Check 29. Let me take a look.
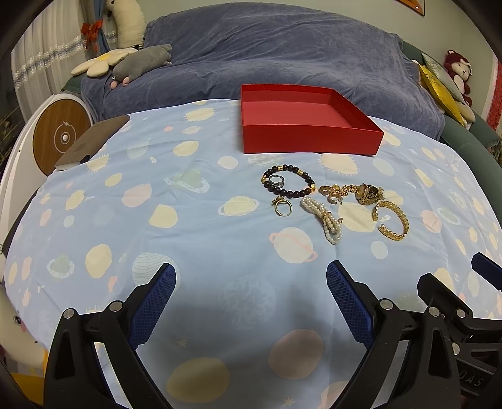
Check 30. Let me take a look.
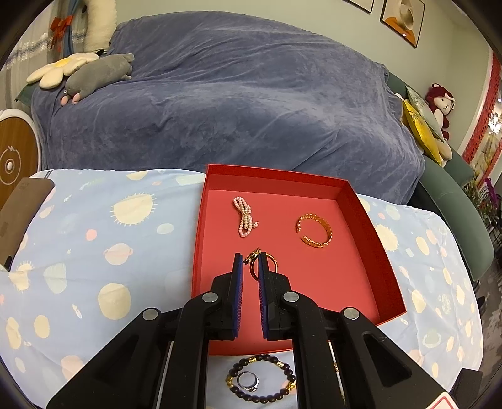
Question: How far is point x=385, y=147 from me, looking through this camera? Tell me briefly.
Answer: Estimated at 0.765 meters.

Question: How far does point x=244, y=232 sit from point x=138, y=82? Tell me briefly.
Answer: About 0.986 meters, straight-line.

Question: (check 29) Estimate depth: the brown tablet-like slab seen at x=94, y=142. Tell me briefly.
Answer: I'd say 0.336 meters.

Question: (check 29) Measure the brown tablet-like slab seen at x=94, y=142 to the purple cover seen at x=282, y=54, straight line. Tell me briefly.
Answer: Close to 1.107 meters.

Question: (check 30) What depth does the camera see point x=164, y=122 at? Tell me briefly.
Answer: It's roughly 0.620 meters from the lens.

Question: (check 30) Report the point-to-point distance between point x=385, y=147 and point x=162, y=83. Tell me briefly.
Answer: My estimate is 1.125 meters.

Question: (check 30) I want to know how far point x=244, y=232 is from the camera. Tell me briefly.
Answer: About 0.264 meters from the camera.

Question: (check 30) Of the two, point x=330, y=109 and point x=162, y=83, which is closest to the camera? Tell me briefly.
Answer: Point x=162, y=83 sits closer.

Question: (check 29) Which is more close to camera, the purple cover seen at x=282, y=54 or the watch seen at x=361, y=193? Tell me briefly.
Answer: The watch.

